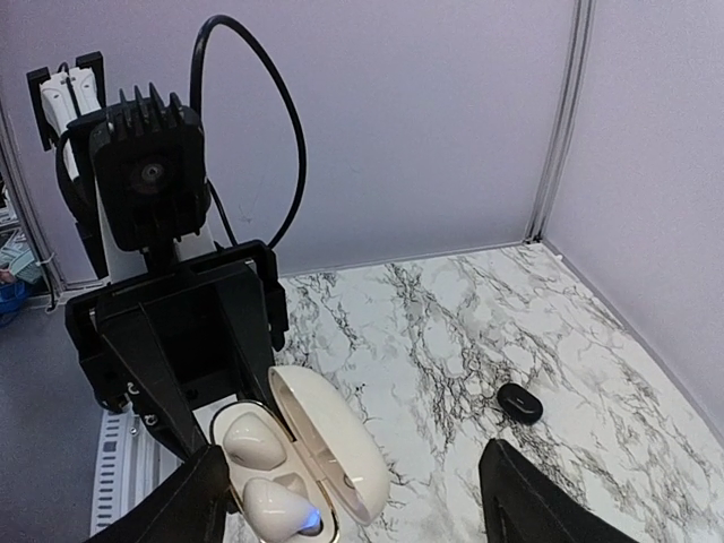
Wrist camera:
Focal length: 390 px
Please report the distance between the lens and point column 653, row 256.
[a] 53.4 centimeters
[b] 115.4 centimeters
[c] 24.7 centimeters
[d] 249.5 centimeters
a
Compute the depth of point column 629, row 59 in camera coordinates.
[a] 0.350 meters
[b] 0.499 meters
b
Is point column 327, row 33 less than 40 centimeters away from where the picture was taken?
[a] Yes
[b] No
b
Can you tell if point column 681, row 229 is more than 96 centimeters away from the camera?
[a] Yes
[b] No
b
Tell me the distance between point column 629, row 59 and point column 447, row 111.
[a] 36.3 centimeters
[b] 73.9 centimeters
a
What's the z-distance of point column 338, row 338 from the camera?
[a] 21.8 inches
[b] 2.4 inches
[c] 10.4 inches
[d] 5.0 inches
a
